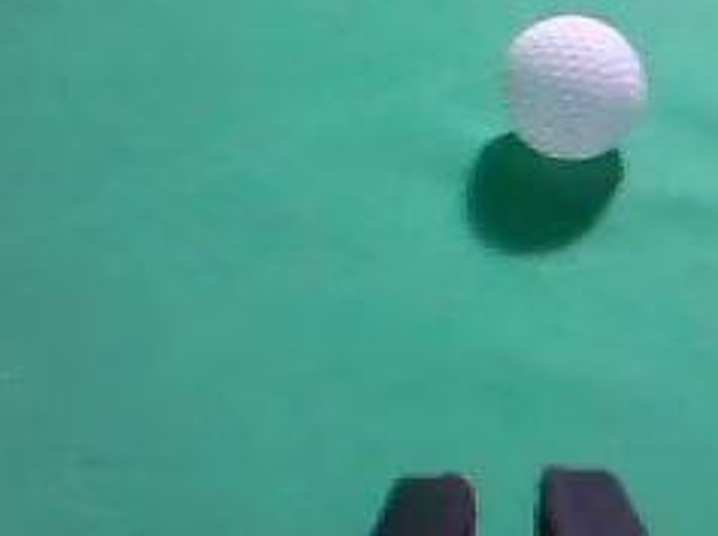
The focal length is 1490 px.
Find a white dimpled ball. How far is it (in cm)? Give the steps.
Pixel: (577, 77)
Endpoints: (577, 16), (577, 158)
Size in pixels = 158 − 16 = 142 px
Actual size ≈ 3.8 cm
Depth = focal length × actual size / size in pixels = 1490 × 3.8 / 142 = 39.9 cm
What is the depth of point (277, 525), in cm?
34.2
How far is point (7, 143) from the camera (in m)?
0.44
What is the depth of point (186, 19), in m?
0.47
